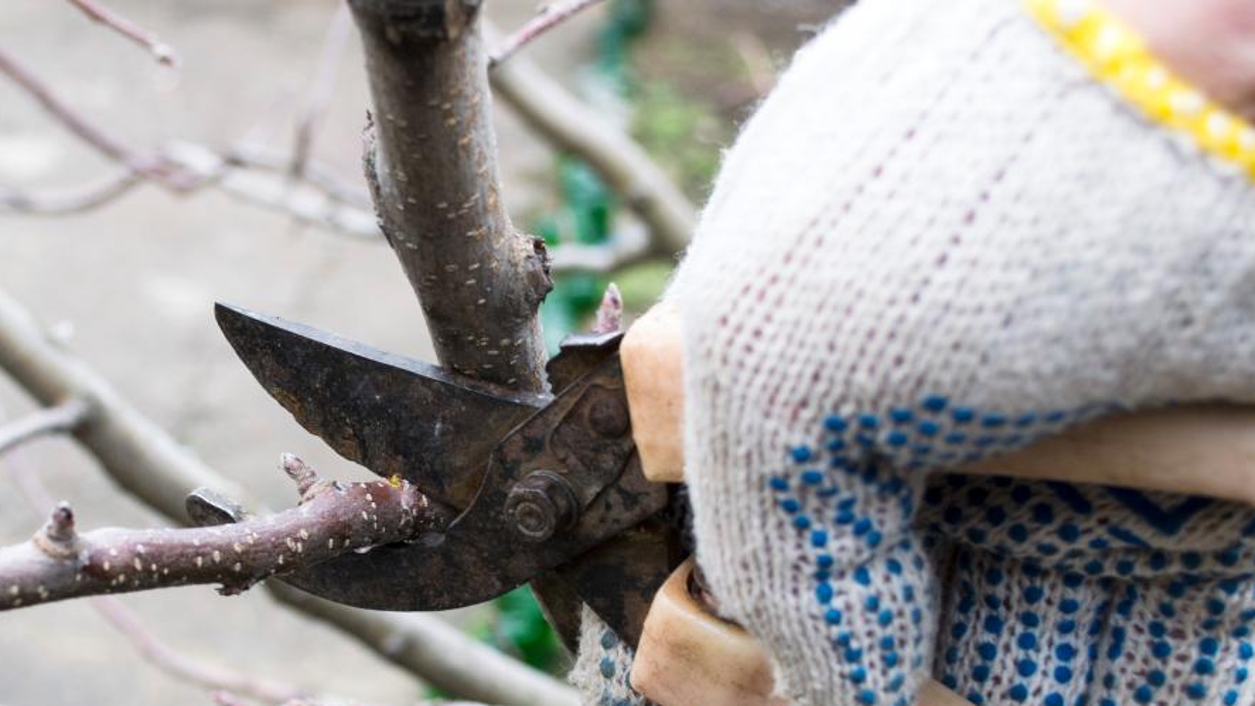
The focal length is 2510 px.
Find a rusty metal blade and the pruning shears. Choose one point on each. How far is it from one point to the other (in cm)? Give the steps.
Rusty metal blade: pixel (381, 405), depth ≈ 42.0 cm
Pruning shears: pixel (483, 474), depth ≈ 42.3 cm
Difference across the image ≈ 2.1 cm
Depth difference = 42.3 - 42.0 = 0.3 cm
Distance = sqrt(difference across the image^2 + depth difference^2) = sqrt(2.1^2 + 0.3^2) = 2.1 cm
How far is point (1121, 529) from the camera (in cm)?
38.1
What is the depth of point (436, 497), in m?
0.427
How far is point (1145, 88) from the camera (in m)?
0.339
